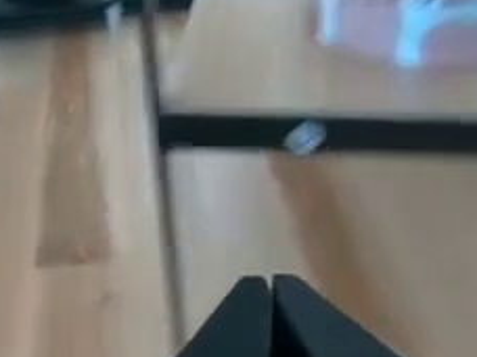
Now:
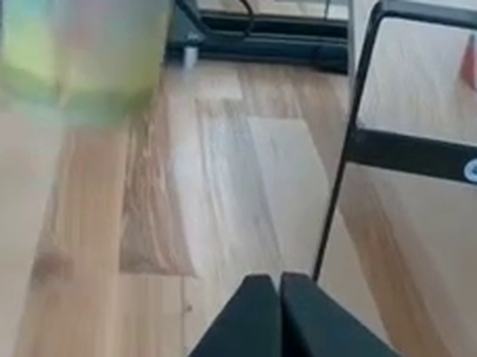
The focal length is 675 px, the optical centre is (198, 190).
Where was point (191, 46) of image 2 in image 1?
[112, 5]
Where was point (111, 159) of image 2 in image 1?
[30, 143]
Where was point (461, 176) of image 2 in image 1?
[286, 147]
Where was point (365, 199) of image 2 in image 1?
hidden
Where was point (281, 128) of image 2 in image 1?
hidden
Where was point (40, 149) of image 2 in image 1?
out of view
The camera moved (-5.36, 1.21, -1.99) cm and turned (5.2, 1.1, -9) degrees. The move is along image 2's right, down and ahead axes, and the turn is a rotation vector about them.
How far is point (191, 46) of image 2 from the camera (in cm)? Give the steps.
Same point in image 1: (112, 5)
Lens distortion: small
Corrected for the turn = (112, 5) rotated by (-5.2, -1.1, 9) degrees = (126, 57)
Shift in x = 126 - 191 = -65 px
Pixels from centre = 126 - 198 = -72 px
Depth = (focal length · move right - pixels from centre · move ahead) / shift = (675 · (-5.36) - (-72) · (-1.99)) / (-65) = (-3618 - 143.28) / (-65) = -3761.28 / (-65) = 57.9 cm
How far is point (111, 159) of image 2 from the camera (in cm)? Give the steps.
Same point in image 1: (30, 143)
Lens distortion: small
Corrected for the turn = (30, 143) rotated by (-5.2, -1.1, 9) degrees = (22, 177)
Shift in x = 22 - 111 = -89 px
Pixels from centre = 22 - 198 = -176 px
Depth = (focal length · move right - pixels from centre · move ahead) / shift = (675 · (-5.36) - (-176) · (-1.99)) / (-89) = (-3618 - 350.24) / (-89) = -3968.24 / (-89) = 44.6 cm
